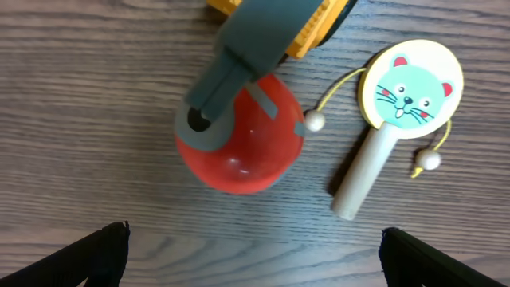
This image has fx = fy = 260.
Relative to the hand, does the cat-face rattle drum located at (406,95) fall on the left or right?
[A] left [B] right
B
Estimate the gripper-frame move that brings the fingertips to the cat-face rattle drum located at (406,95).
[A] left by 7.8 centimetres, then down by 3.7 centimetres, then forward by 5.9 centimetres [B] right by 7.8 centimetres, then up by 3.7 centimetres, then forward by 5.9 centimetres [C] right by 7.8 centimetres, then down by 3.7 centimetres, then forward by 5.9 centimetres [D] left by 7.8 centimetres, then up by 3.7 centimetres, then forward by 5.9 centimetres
B
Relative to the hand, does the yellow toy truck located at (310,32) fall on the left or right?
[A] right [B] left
A
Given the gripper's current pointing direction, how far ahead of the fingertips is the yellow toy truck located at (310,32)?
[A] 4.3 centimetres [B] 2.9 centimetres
B
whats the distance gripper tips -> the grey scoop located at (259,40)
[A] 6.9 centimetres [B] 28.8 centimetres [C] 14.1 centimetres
A
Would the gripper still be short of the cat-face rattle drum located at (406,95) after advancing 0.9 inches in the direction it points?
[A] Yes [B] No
A
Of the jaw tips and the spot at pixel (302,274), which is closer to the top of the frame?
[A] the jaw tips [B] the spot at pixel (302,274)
A
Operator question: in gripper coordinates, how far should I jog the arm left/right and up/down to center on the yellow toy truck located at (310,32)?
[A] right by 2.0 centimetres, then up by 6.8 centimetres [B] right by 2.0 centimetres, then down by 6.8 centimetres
A
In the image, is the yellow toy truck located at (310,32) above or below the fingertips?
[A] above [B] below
A
